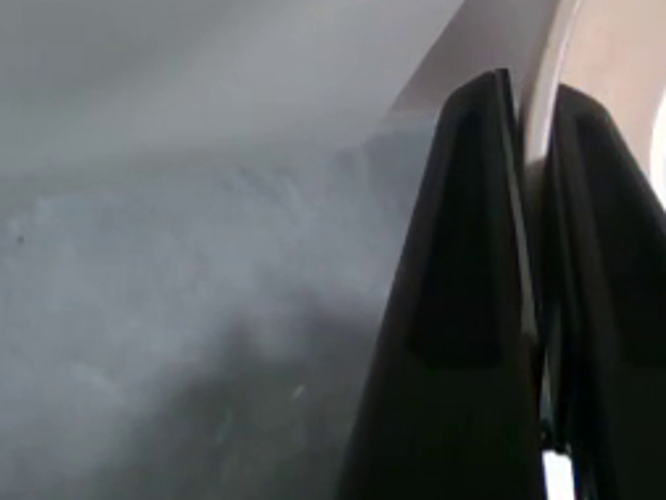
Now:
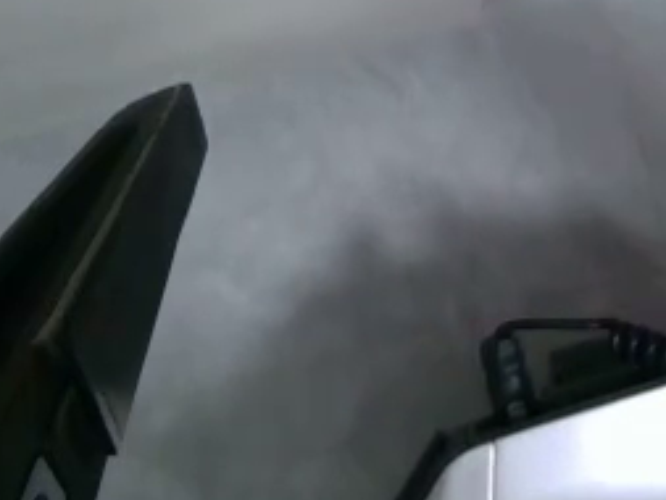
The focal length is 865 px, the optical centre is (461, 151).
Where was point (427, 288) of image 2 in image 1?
[293, 384]
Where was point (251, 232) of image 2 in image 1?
[127, 328]
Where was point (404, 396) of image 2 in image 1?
[264, 488]
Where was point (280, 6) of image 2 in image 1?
[218, 125]
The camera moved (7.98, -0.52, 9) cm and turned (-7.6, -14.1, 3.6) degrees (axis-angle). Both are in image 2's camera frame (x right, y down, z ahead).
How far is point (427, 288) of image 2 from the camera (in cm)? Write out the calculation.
In image 1: (293, 384)
Lens distortion: small
Corrected for the turn = (293, 384) rotated by (7.6, 14.1, -3.6) degrees = (520, 265)
Shift in x = 520 - 427 = 93 px
Pixels from centre = 520 - 461 = 59 px
Depth = (focal length * move right - pixels from centre * move ahead) / shift = (865 * 7.98 - 59 * 9) / 93 = (6902.7 - 531) / 93 = 6371.7 / 93 = 68.5 cm
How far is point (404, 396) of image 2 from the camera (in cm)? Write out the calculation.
In image 1: (264, 488)
Lens distortion: small
Corrected for the turn = (264, 488) rotated by (7.6, 14.1, -3.6) degrees = (500, 360)
Shift in x = 500 - 404 = 96 px
Pixels from centre = 500 - 461 = 39 px
Depth = (focal length * move right - pixels from centre * move ahead) / shift = (865 * 7.98 - 39 * 9) / 96 = (6902.7 - 351) / 96 = 6551.7 / 96 = 68.2 cm
